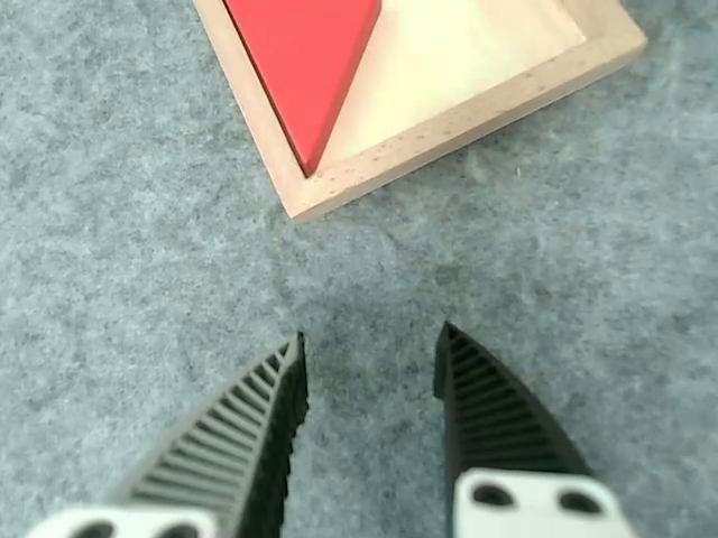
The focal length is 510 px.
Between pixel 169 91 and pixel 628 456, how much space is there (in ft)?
0.544

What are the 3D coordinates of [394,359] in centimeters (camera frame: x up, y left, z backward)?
(-2.3, -0.9, -13.2)

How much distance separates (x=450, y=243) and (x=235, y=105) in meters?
0.080

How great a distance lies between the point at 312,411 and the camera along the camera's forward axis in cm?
13.2

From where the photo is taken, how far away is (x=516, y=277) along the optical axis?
13.1 centimetres

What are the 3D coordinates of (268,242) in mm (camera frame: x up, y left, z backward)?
(8, 26, -146)

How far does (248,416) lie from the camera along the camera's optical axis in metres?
0.095

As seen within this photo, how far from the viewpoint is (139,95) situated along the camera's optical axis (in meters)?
0.166

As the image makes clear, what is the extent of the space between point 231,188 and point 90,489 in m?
0.092

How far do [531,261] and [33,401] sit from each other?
0.480 ft

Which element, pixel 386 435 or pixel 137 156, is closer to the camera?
pixel 386 435

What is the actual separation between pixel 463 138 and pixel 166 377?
105 mm

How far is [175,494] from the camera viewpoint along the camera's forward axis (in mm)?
79

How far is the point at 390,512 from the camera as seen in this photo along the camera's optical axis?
0.123 metres

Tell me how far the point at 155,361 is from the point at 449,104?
0.111 metres

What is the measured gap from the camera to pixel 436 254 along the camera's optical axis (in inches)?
5.36

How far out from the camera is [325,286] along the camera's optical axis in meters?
0.139

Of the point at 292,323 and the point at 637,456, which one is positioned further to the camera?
the point at 292,323

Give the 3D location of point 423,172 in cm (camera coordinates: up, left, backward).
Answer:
(2.8, -1.8, -14.2)

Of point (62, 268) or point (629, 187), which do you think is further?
point (62, 268)

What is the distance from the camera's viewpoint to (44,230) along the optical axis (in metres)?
0.161
